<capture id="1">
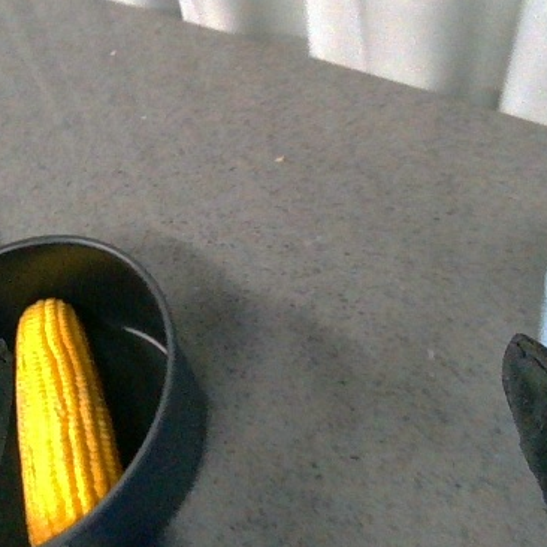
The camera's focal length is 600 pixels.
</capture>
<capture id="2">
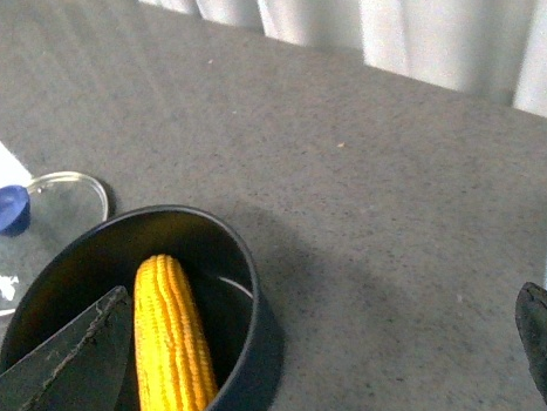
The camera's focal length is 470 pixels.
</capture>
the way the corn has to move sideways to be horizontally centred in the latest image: right.
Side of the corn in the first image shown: left.
